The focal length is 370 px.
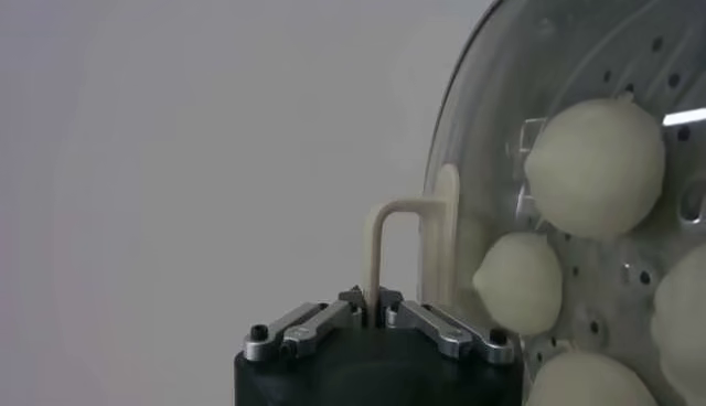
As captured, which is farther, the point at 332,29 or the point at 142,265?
the point at 142,265

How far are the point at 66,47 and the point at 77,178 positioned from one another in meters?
0.18

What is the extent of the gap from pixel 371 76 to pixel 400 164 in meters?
0.12

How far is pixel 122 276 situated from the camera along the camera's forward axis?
52.6cm

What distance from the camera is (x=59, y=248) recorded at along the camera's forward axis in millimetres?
529

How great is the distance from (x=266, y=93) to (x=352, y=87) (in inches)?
4.58

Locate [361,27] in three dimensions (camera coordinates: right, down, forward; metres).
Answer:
(0.011, -0.241, 0.481)

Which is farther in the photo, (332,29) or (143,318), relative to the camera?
(143,318)

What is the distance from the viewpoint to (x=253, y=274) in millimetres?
515

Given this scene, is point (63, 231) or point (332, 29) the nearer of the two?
point (332, 29)

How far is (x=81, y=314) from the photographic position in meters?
0.53

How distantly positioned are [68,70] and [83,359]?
0.42 m

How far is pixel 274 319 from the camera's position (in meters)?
0.52

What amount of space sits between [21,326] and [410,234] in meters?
0.59

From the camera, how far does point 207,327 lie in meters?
0.52

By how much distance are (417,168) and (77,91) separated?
1.592 feet

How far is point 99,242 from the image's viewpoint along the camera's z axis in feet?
1.72

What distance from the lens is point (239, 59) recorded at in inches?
19.12

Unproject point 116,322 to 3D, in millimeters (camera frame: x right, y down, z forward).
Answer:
(-348, 167, 530)

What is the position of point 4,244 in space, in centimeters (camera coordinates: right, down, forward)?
(-51.4, 5.2, 53.3)

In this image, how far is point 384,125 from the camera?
1.611 ft
